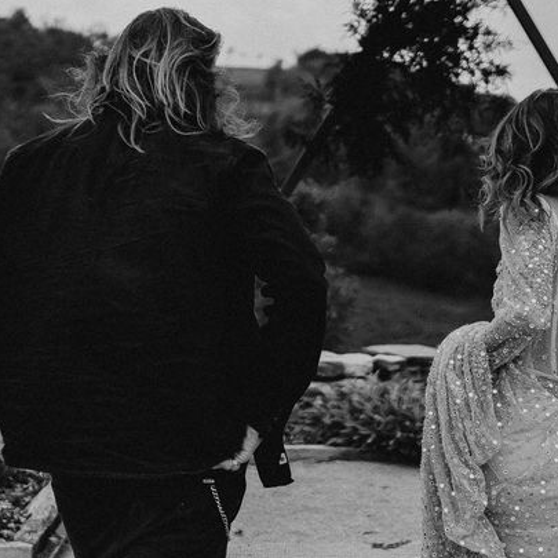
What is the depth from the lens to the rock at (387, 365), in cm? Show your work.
Edges: (370, 367), (403, 367)
Physical span across the line of sight: about 28.3 cm
Span in the image = 403 - 370 = 33 px
Focal length: about 1330 px
Distance = focal length * physical span / span in the image = 1330 * 28.3 / 33 = 1140.6 cm
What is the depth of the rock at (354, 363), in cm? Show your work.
Edges: (339, 358), (373, 358)
Physical span across the line of sight: about 29.0 cm
Span in the image = 373 - 339 = 34 px
Distance = focal length * physical span / span in the image = 1330 * 29.0 / 34 = 1134.4 cm
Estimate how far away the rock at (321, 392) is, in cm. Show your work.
Edges: (301, 399), (338, 384)
Physical span across the line of sight: about 32.8 cm
Span in the image = sqrt((338 - 301)^2 + (399 - 384)^2) = 40 px
Distance = focal length * physical span / span in the image = 1330 * 32.8 / 40 = 1090.6 cm
